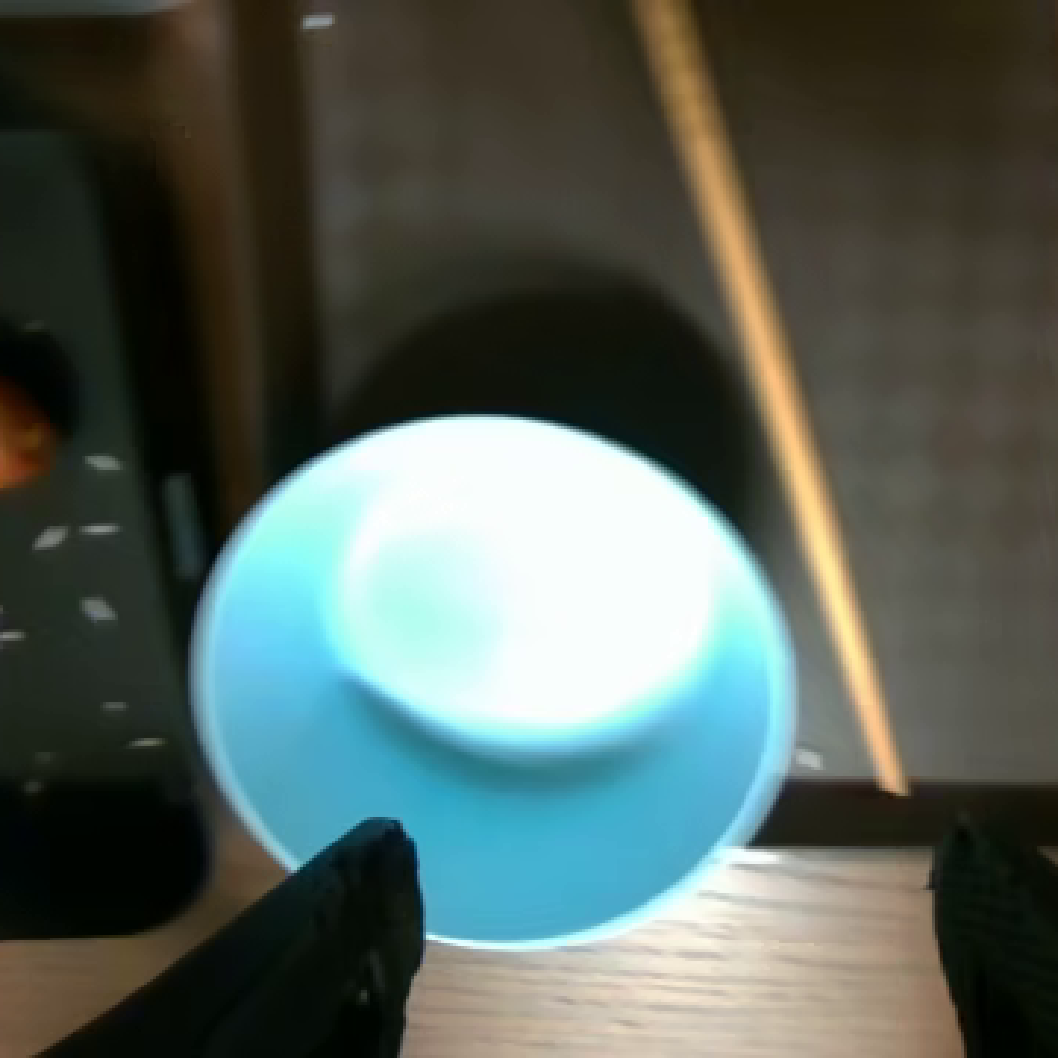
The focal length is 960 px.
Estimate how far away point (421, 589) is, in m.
0.234
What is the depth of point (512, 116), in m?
0.205
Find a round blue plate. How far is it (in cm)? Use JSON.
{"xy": [565, 839], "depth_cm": 23.1}
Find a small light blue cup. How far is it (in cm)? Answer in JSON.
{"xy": [495, 645], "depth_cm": 24.0}
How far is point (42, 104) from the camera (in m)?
0.202
